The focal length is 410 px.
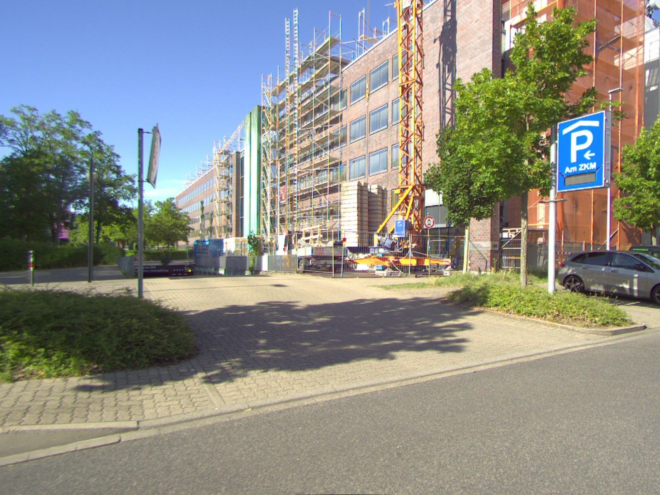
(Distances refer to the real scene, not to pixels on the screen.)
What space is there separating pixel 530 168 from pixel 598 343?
15.5 feet

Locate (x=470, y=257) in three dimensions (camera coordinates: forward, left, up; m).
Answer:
(22.71, -8.00, -0.52)

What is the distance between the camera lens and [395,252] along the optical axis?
870 inches

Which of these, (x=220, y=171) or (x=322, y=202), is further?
(x=220, y=171)

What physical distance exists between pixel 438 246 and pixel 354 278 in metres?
12.2

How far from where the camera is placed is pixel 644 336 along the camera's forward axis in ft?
23.4

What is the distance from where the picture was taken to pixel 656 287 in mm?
11812

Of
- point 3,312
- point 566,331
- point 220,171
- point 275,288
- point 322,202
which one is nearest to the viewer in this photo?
point 3,312

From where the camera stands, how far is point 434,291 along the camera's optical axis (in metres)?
12.3

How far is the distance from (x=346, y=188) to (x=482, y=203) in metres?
10.0

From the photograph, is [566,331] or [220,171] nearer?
[566,331]

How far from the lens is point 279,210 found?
45439mm

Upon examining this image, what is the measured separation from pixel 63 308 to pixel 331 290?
744cm

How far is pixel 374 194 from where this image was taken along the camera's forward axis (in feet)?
80.9

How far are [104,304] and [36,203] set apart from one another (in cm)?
4550

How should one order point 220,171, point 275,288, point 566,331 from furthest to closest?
point 220,171 > point 275,288 > point 566,331

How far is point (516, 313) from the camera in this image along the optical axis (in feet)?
29.1

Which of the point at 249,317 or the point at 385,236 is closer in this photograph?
the point at 249,317

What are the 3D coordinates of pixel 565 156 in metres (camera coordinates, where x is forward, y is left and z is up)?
(8.84, -5.26, 1.94)

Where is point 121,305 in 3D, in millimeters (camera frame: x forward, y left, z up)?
(5727, 2864, -768)

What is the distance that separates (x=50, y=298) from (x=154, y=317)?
4.47 ft

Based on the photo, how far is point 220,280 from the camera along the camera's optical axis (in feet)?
45.3

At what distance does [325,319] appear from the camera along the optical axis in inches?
323
